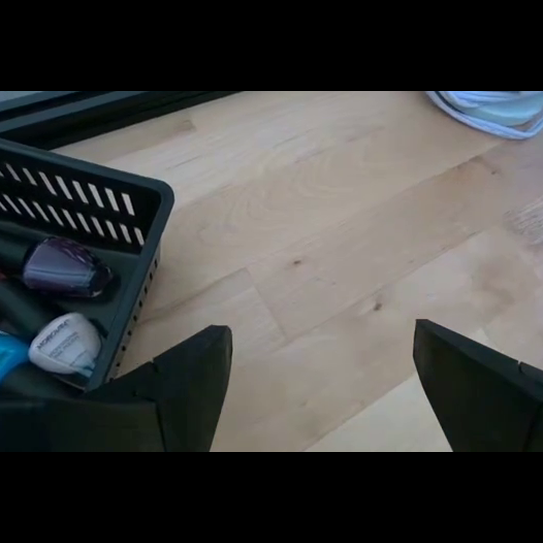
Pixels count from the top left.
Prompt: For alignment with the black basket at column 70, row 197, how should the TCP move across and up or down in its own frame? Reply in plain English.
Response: 0.105 m left and 0.037 m up to line up with the black basket at column 70, row 197.

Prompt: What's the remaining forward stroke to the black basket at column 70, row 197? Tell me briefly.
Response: About 0.050 m.

